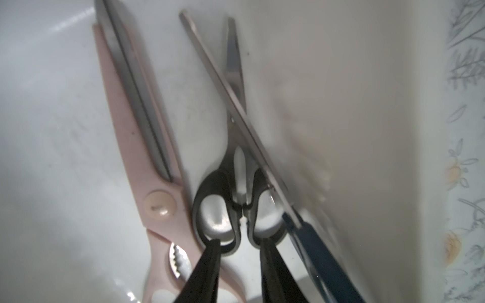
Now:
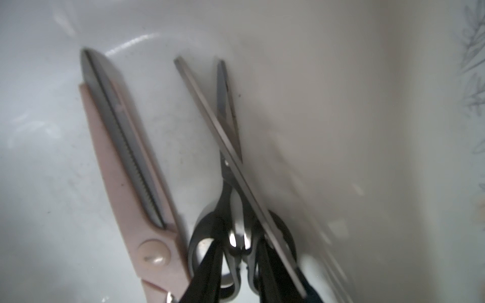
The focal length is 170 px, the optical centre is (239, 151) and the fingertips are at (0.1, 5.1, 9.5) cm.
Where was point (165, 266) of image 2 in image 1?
[171, 217]
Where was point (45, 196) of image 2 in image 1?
[48, 147]
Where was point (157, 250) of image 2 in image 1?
[164, 201]
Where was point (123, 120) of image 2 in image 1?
[135, 67]
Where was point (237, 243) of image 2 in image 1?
[239, 200]
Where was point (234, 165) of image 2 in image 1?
[240, 120]
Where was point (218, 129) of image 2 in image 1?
[225, 85]
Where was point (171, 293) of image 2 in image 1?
[174, 244]
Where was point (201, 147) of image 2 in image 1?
[209, 104]
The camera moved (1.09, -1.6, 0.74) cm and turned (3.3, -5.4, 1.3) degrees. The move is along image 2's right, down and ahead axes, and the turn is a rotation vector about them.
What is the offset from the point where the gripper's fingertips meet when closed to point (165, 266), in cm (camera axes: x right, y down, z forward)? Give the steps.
Same point in image 1: (171, 217)
Lens distortion: small
Corrected for the turn = (171, 217) rotated by (-3.3, 5.4, -1.3) degrees = (189, 228)
Shift in y = 228 − 266 = -38 px
Pixels from centre = 228 − 151 = 77 px
Depth = (focal length × move down − pixels from centre × move ahead) ÷ shift = (170 × (-1.6) − 77 × 0.74) ÷ (-38) = (-272 − 56.98) ÷ (-38) = -328.98 ÷ (-38) = 8.7 cm
Right of the camera ≈ -3.8 cm
Down from the camera ≈ 5.5 cm
Offset = (right, down, depth) − fingertips = (-3.8, 5.5, 8.7) − (0.1, 5.1, 9.5) = (-3.9, 0.4, -0.8) cm
Between the fingers? maybe
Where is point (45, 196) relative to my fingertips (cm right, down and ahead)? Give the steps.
Same point in image 1: (48, 147)
Lens distortion: small
Corrected for the turn = (48, 147) rotated by (-3.3, 5.4, -1.3) degrees = (81, 160)
Shift in x = 81 − 45 = 36 px
Pixels from centre = 81 − 239 = -158 px
Depth = (focal length × move right − pixels from centre × move ahead) ÷ shift = (170 × 1.09 − (-158) × 0.74) ÷ 36 = (185.3 − (-116.92)) ÷ 36 = 302.22 ÷ 36 = 8.4 cm
Right of the camera = (x − centre x) × depth ÷ focal length = (45 − 239) × 8.4 ÷ 170 = -9.6 cm
Down from the camera = (y − centre y) × depth ÷ focal length = (196 − 151) × 8.4 ÷ 170 = 2.2 cm
Offset = (right, down, depth) − fingertips = (-9.6, 2.2, 8.4) − (0.1, 5.1, 9.5) = (-9.7, -2.9, -1.1) cm
Between the fingers? no
